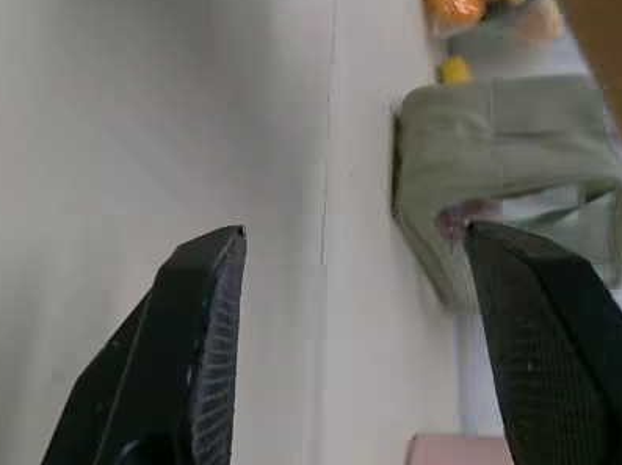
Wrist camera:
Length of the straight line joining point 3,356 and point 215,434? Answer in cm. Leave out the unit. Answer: 7.4
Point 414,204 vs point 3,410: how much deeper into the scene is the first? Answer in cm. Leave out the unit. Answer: 31.2
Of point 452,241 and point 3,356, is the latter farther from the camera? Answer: No
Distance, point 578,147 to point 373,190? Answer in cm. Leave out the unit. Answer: 13.9
